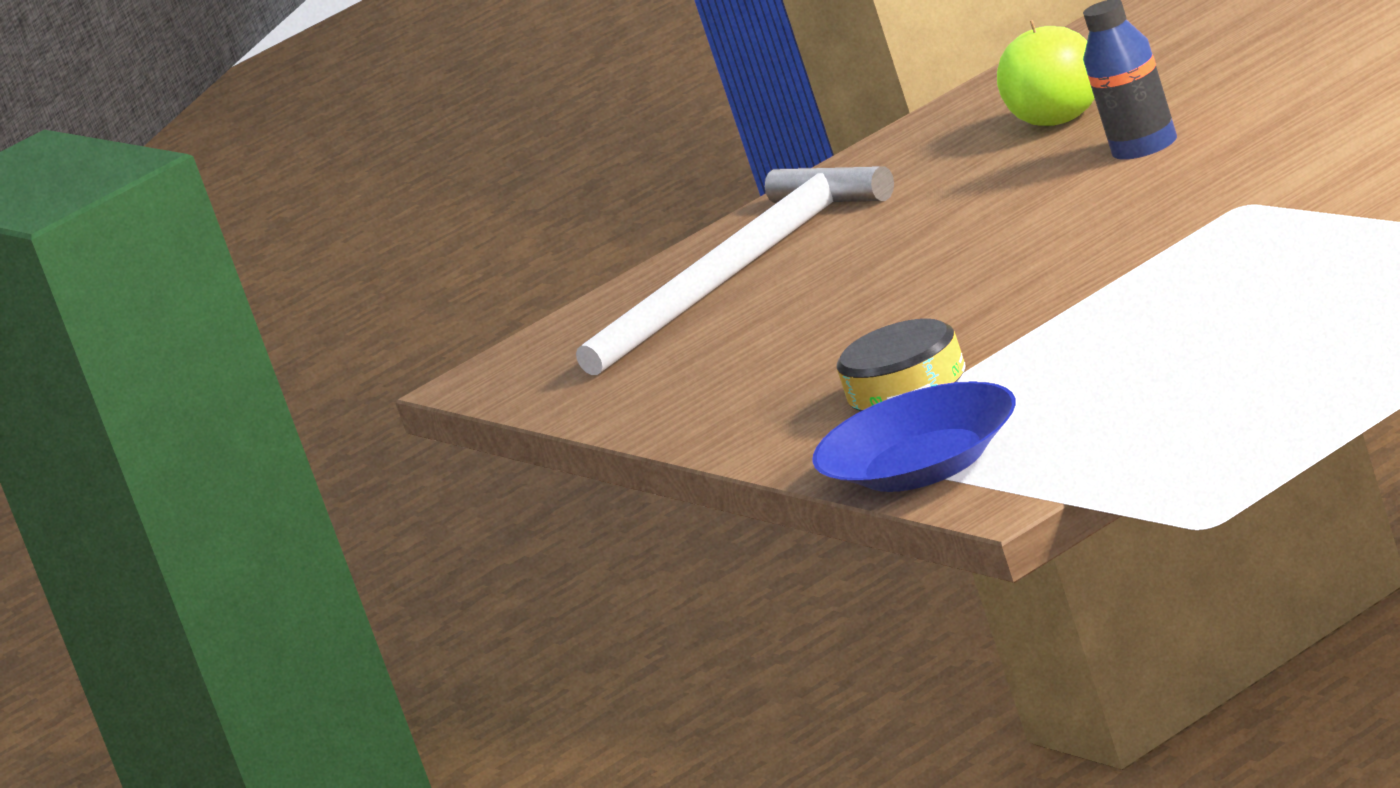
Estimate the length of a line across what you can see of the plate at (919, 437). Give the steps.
Physical size ≈ 13.7 cm
Opposite edges: (819, 471), (1015, 406)
Size in the image = sqrt((1015 - 819)^2 + (471 - 406)^2) = 206 px
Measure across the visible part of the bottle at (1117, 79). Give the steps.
Physical size ≈ 5.0 cm
Opposite edges: (1091, 88), (1156, 68)
Size in the image = sqrt((1156 - 1091)^2 + (88 - 68)^2) = 68 px
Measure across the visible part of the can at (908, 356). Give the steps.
Physical size ≈ 8.4 cm
Opposite edges: (840, 378), (957, 342)
Size in the image = sqrt((957 - 840)^2 + (378 - 342)^2) = 122 px
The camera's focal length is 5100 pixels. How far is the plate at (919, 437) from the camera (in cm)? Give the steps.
Distance = focal length * physical size / size in the image = 5100 * 13.7 / 206 = 339.2 cm
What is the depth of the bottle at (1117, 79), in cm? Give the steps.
Distance = focal length * physical size / size in the image = 5100 * 5.0 / 68 = 375.0 cm
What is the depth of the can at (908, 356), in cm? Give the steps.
Distance = focal length * physical size / size in the image = 5100 * 8.4 / 122 = 351.1 cm
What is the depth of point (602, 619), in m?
5.616
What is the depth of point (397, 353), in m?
6.655
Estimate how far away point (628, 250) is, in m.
6.740
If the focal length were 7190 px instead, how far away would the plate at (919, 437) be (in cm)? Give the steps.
Distance = focal length * physical size / size in the image = 7190 * 13.7 / 206 = 478.2 cm
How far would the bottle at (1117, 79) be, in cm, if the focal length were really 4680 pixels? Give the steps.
Distance = focal length * physical size / size in the image = 4680 * 5.0 / 68 = 344.1 cm
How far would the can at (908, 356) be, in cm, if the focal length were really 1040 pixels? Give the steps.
Distance = focal length * physical size / size in the image = 1040 * 8.4 / 122 = 71.6 cm
